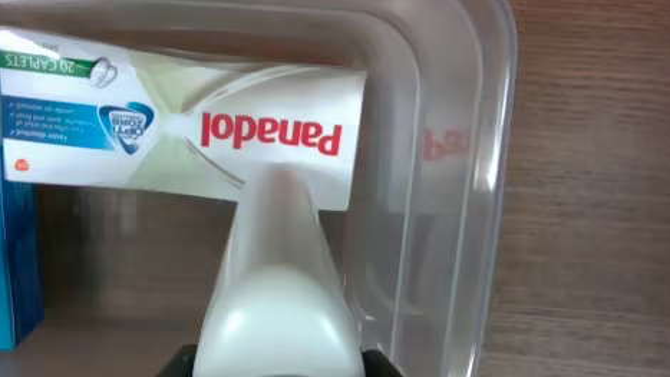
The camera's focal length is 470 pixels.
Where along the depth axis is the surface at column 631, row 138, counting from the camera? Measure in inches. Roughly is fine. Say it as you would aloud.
Eight inches

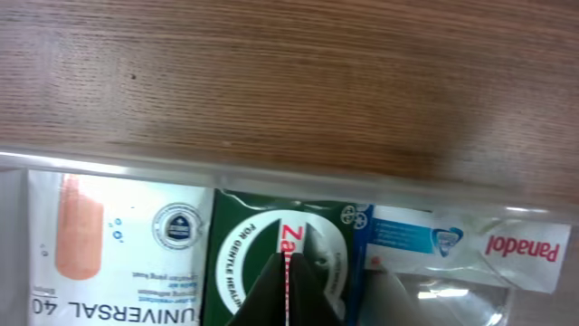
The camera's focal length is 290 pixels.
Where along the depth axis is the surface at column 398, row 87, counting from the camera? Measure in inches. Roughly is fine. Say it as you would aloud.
Seven inches

